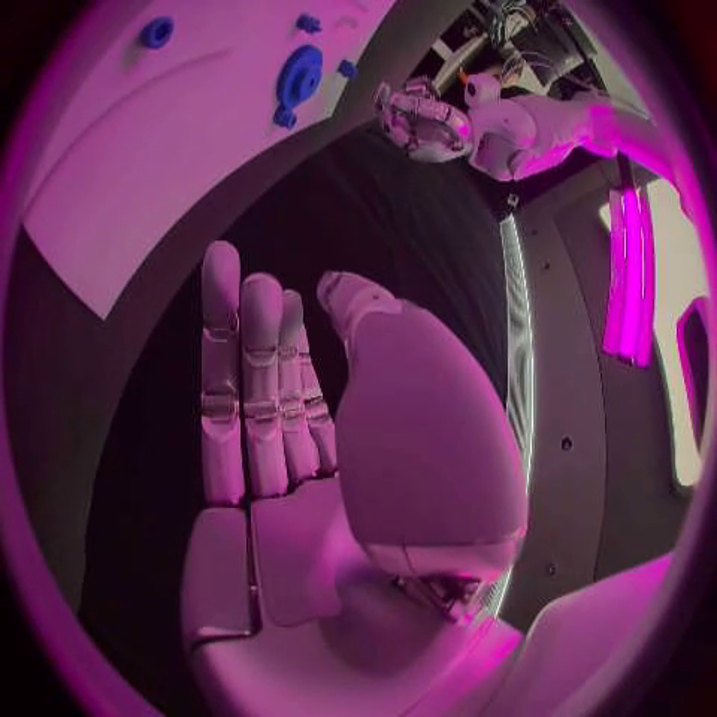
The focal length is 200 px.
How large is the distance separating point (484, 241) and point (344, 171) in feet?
4.757

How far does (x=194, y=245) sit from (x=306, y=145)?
0.817ft

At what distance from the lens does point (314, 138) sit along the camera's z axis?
0.287 meters

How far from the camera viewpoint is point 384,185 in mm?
977

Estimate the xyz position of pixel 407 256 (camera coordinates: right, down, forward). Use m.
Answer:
(0.277, -0.421, 0.966)

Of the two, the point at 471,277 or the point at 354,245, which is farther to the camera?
the point at 471,277

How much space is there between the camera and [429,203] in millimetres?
1164

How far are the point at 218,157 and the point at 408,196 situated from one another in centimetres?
123.0

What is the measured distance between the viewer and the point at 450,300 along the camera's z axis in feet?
3.582

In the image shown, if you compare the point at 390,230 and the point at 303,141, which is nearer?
the point at 303,141

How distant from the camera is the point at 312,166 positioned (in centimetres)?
76.9

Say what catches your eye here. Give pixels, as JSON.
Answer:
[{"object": "board", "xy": [135, 166]}]

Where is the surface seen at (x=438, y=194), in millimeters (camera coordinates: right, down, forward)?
(644, -988, 1255)

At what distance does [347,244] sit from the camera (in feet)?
2.616

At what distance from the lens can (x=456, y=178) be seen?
151.2cm

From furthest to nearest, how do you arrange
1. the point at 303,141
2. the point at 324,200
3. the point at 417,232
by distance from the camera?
the point at 417,232
the point at 324,200
the point at 303,141

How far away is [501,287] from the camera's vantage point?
154.5 centimetres

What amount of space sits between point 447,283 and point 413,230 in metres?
0.323
